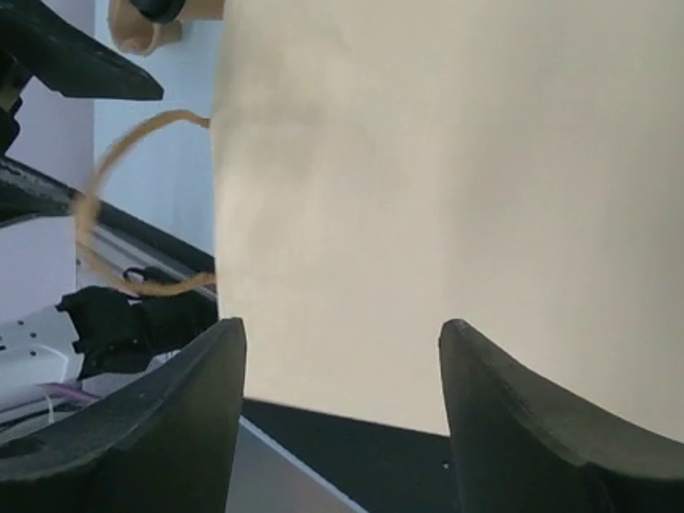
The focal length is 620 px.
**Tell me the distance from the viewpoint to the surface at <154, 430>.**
8.2 centimeters.

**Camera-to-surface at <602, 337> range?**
25.1 centimeters.

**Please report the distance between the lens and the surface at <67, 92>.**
27.3 centimeters.

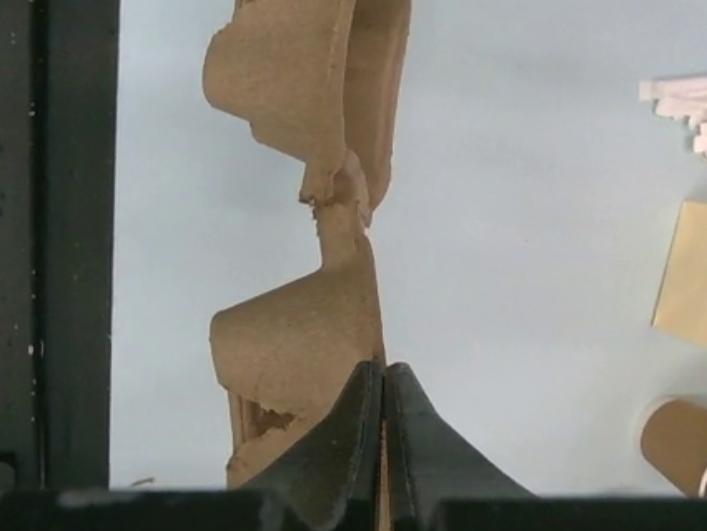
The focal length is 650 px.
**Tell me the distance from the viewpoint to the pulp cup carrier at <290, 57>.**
16.9 centimeters.

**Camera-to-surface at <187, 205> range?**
39.9 centimeters.

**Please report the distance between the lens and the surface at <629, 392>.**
56.0 centimeters.

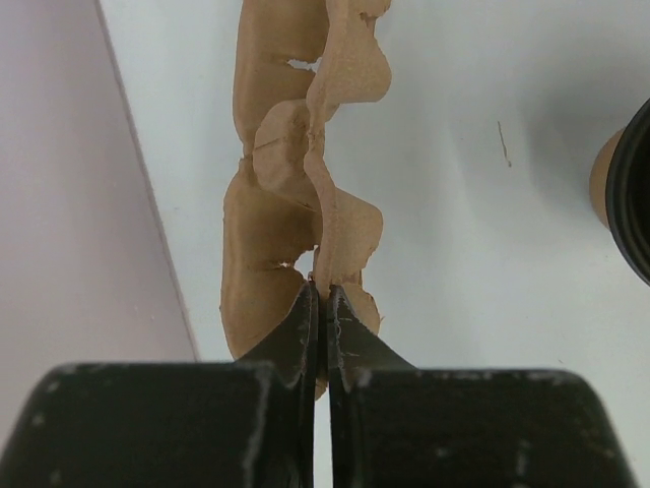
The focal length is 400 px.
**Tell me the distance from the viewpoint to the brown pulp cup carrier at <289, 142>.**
15.2 centimeters.

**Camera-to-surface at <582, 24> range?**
19.9 centimeters.

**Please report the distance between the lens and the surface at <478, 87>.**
21.9 centimeters.

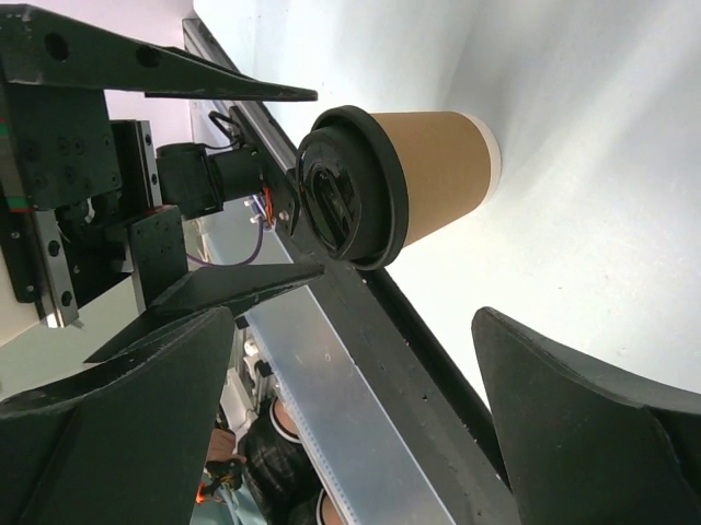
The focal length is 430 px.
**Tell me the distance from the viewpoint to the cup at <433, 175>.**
21.5 centimeters.

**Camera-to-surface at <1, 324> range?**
14.6 centimeters.

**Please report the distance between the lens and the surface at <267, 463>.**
102.2 centimeters.

